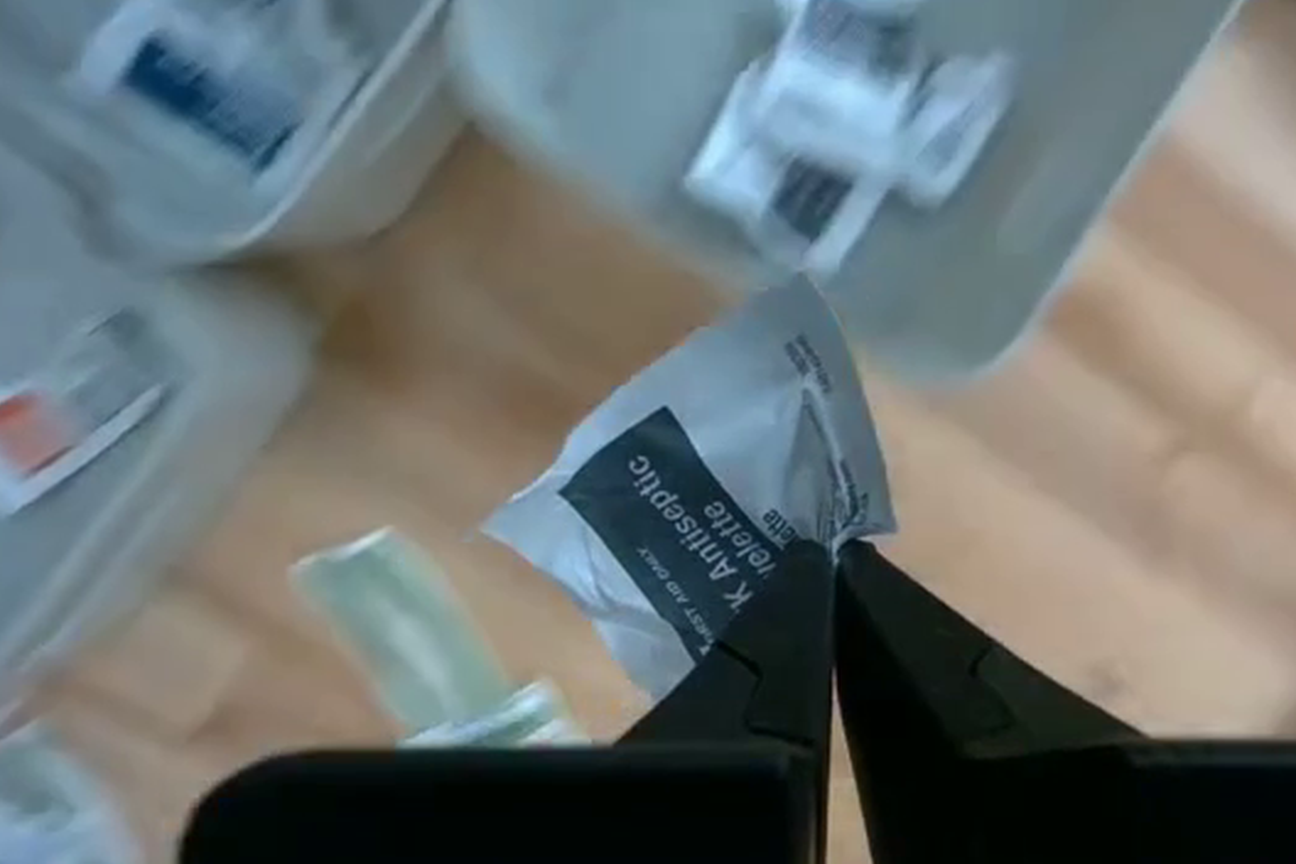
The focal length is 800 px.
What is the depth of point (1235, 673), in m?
0.300
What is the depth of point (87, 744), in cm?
24.4
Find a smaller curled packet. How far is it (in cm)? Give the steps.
Position in the image: (717, 467)
Edge pixels: (569, 593), (859, 384)
Apparent span = sqrt((859 - 569)**2 + (593 - 384)**2) = 357 px
Physical span ~ 4.9 cm
Distance from the camera = focal length * physical span / apparent span = 800 * 4.9 / 357 = 11.0 cm
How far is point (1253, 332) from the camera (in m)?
0.276
